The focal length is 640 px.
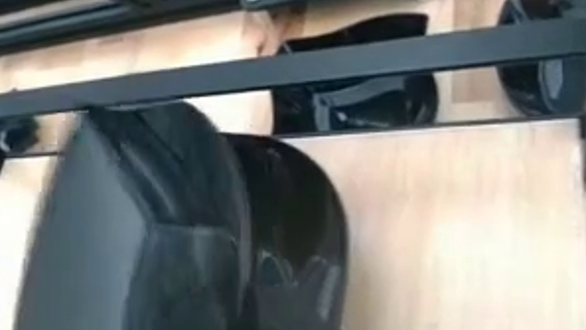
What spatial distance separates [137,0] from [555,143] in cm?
36.9

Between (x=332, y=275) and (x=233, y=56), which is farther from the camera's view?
(x=233, y=56)

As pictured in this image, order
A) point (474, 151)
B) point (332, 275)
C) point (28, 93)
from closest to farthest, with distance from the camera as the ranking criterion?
point (332, 275), point (474, 151), point (28, 93)

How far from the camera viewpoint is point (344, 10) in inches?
16.86

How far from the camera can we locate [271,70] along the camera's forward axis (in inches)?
6.85

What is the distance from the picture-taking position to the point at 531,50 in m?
0.151

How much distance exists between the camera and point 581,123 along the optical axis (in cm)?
17.4

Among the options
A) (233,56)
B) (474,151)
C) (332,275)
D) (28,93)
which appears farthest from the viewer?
(233,56)

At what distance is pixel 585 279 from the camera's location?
0.503 ft

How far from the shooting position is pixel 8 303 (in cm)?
19.5

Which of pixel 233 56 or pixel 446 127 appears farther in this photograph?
pixel 233 56

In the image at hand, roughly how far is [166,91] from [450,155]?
0.261ft

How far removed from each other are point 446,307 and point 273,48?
0.303 metres

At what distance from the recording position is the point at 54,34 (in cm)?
50.9

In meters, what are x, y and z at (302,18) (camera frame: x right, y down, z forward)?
(0.004, -0.096, 0.439)

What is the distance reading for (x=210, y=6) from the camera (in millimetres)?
468

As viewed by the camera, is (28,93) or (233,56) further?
(233,56)

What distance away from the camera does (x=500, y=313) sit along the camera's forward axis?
154 millimetres

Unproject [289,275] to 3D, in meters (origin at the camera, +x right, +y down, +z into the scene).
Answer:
(-0.001, 0.024, 0.142)

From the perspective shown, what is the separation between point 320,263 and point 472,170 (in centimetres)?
5.4

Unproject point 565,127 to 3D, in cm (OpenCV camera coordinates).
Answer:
(6.7, -0.9, 17.5)

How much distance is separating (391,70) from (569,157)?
0.049 m

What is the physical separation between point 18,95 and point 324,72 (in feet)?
0.343
